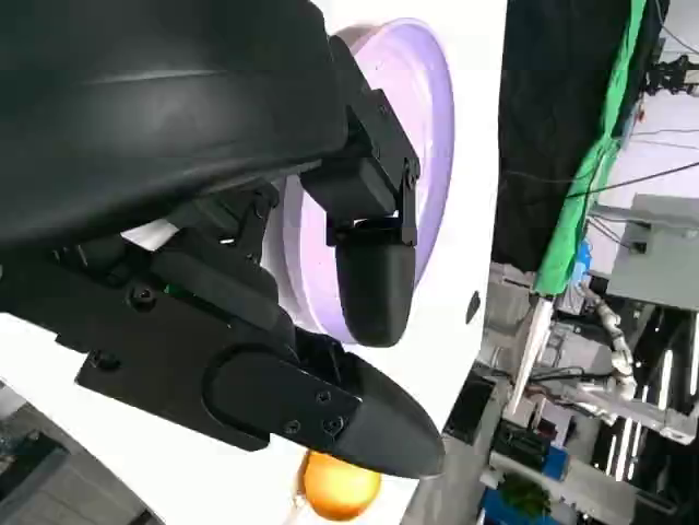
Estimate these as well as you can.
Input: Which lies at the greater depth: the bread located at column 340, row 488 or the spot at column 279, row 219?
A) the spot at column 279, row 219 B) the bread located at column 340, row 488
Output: B)
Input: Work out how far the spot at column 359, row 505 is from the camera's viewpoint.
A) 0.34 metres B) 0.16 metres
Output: A)
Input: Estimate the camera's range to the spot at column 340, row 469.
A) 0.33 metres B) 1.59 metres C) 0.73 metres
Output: A)
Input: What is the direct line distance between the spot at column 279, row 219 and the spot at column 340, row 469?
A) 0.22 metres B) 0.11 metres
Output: A)
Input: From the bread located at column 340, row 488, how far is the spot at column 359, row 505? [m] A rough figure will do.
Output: 0.03 metres
